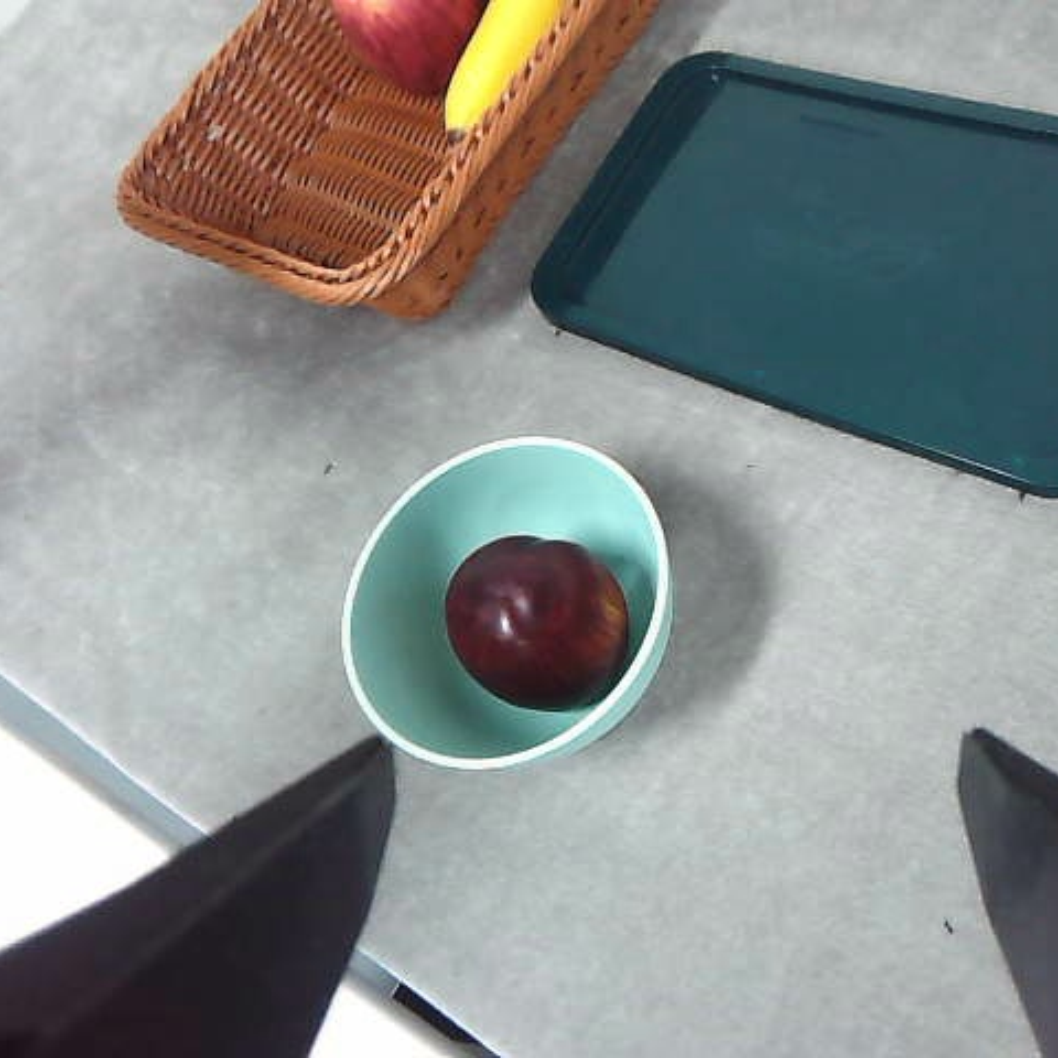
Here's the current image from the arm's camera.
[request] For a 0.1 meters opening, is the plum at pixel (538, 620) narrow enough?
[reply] Yep
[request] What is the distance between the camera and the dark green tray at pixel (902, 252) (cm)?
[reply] The camera is 41.4 centimeters from the dark green tray at pixel (902, 252).
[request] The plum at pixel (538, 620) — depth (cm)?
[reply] Somewhere near 32.6 centimeters.
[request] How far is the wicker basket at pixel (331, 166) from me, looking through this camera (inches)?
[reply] Close to 21.0 inches.
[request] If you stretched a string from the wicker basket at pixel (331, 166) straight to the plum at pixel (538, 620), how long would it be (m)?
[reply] Looks like 0.335 meters.
